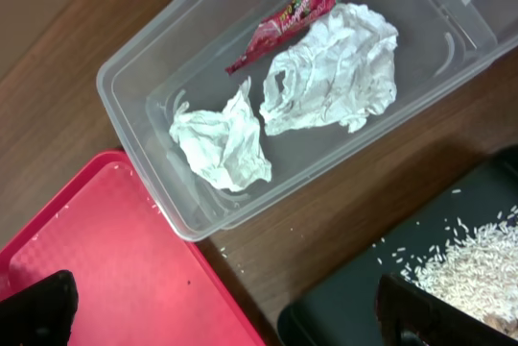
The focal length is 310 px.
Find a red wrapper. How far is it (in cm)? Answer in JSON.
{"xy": [278, 28], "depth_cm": 31.7}
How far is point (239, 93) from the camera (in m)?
0.327
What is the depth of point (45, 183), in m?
0.436
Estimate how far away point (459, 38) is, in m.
0.286
